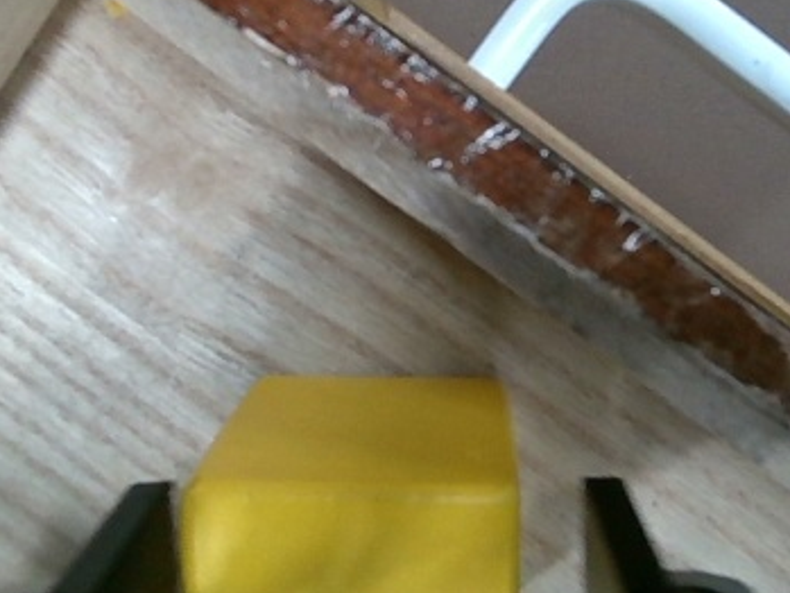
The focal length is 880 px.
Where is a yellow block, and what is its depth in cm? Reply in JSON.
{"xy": [351, 505], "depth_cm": 12.0}
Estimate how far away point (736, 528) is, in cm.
17.4
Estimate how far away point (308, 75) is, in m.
0.097
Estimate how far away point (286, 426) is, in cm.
14.3
